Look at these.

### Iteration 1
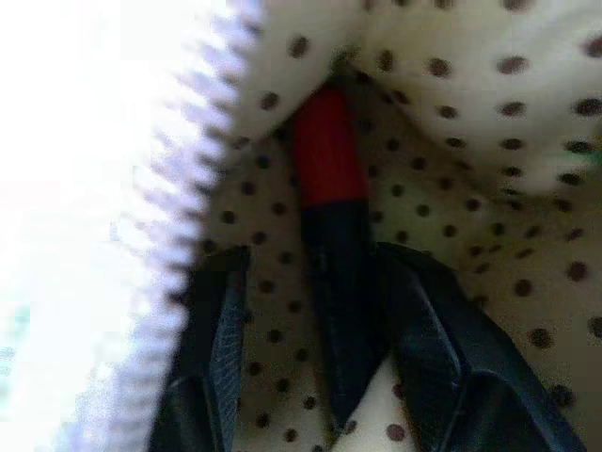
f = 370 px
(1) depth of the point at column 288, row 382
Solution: Approx. 10.2 cm
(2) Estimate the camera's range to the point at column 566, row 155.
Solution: Approx. 7.1 cm
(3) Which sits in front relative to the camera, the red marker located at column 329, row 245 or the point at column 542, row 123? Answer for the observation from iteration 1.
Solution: The point at column 542, row 123

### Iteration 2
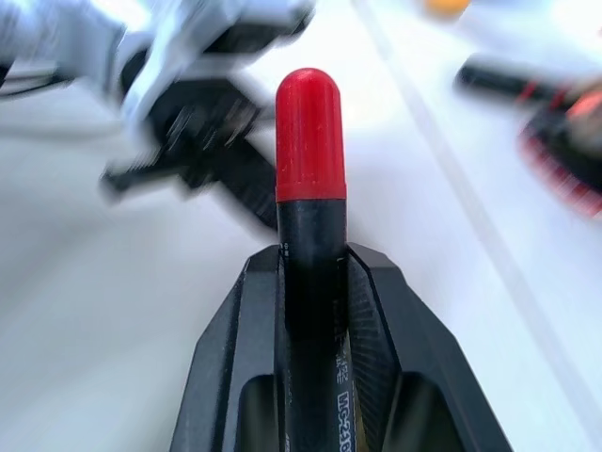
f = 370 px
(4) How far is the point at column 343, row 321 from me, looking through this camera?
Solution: Approx. 9.3 cm
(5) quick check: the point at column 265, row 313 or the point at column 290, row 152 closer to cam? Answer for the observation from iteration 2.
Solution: The point at column 265, row 313
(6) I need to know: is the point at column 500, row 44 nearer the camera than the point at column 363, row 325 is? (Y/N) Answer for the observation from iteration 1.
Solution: Y
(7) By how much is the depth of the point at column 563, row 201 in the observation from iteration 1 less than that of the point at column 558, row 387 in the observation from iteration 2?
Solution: 17.0 cm
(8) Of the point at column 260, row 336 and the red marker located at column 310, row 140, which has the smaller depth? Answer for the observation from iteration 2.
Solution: The point at column 260, row 336
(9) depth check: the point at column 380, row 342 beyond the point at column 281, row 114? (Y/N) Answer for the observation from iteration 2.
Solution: N
